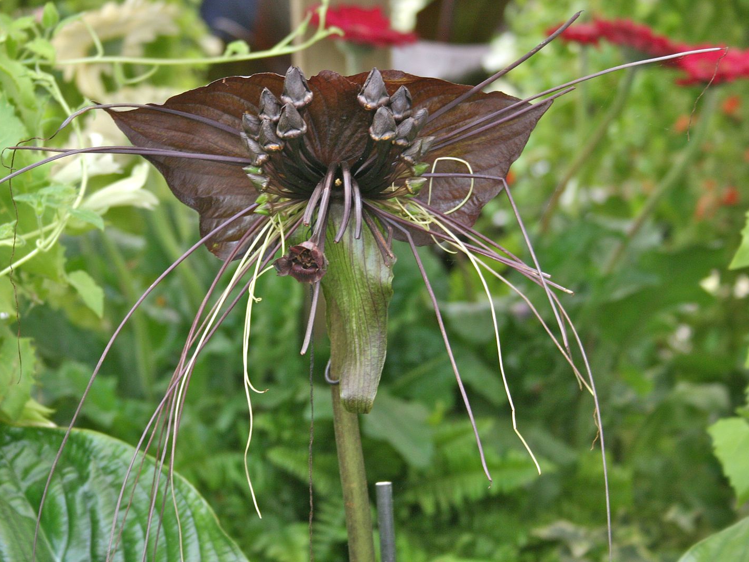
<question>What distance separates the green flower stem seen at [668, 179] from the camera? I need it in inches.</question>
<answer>Roughly 40 in.</answer>
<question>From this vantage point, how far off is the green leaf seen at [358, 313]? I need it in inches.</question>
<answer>Roughly 22 in.</answer>
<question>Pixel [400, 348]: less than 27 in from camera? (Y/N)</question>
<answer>N.</answer>
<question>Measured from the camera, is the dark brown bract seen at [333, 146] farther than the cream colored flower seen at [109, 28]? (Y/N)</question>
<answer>N.</answer>
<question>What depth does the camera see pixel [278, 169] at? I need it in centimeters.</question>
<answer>Roughly 56 cm.</answer>
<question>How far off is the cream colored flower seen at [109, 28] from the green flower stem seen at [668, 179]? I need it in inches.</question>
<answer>Roughly 18 in.</answer>
